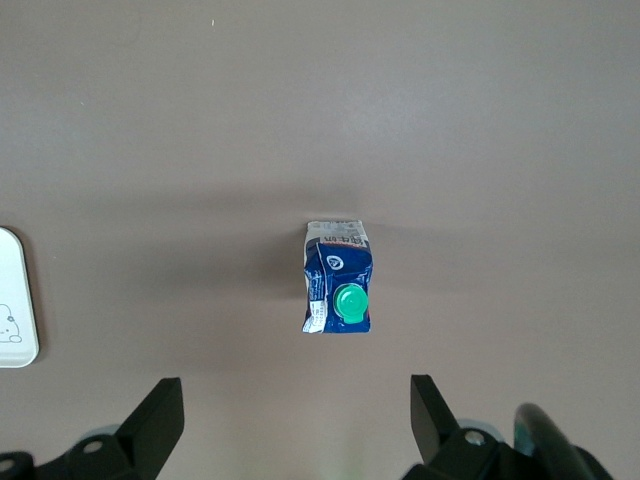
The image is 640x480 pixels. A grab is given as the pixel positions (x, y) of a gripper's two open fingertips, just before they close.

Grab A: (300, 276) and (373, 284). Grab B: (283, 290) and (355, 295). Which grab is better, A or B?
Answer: A

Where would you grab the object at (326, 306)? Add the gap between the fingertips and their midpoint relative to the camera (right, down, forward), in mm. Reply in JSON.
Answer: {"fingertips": [[299, 287], [377, 288]], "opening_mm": 77, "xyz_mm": [16, 46, 381]}

